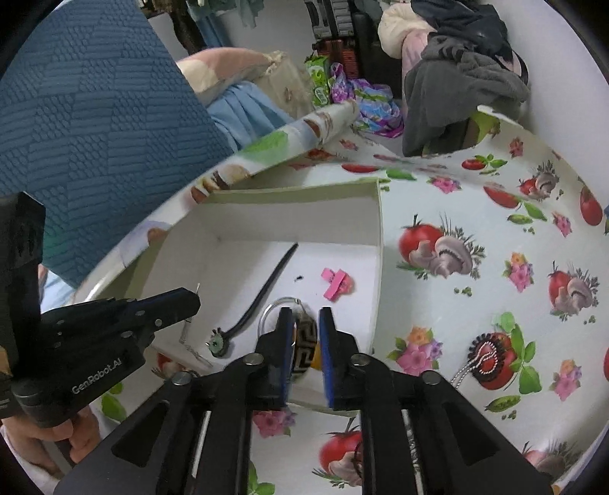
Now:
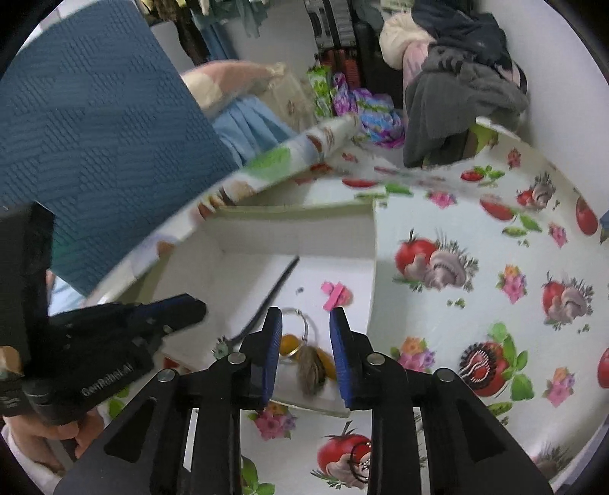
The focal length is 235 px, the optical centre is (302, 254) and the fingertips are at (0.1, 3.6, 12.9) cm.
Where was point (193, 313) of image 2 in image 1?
[190, 308]
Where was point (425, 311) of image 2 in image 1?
[431, 300]
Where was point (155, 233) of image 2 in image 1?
[147, 220]
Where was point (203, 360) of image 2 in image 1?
[197, 353]
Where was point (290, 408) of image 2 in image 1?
[288, 404]
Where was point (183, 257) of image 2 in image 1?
[175, 245]
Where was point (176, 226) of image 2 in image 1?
[168, 212]
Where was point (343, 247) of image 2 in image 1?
[344, 232]
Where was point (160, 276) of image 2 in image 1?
[152, 265]
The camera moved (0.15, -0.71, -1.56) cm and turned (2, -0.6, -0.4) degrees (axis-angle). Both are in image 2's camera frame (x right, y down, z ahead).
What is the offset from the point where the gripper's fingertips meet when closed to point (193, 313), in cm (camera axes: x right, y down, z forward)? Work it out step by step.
Match in image 1: (190, 308)
Lens distortion: too large to triangulate
Depth by eye ≈ 15.0 cm
Right of the camera ≈ -7.7 cm
Down from the camera ≈ 4.2 cm
Offset = (right, down, depth) − fingertips = (-7.7, 4.2, 15.0) − (0.1, 3.6, 12.9) = (-7.8, 0.6, 2.1) cm
Between the fingers? no
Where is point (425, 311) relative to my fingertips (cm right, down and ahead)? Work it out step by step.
Match in image 1: (431, 300)
Lens distortion: large, but it has little effect on this depth
Without the rotation = (431, 300) rotated by (-2, 0.6, 0.4) degrees = (435, 310)
Shift in x = 435 − 425 = 10 px
Pixels from centre = 435 − 302 = 133 px
Depth = (focal length × move right − pixels from centre × move ahead) ÷ shift = (235 × 0.15 − 133 × (-1.56)) ÷ 10 = (35.25 − (-207.48)) ÷ 10 = 242.73 ÷ 10 = 24.3 cm
Right of the camera ≈ 14.5 cm
Down from the camera ≈ 6.7 cm
Offset = (right, down, depth) − fingertips = (14.5, 6.7, 24.3) − (0.1, 3.6, 12.9) = (14.4, 3.1, 11.4) cm
Between the fingers? no
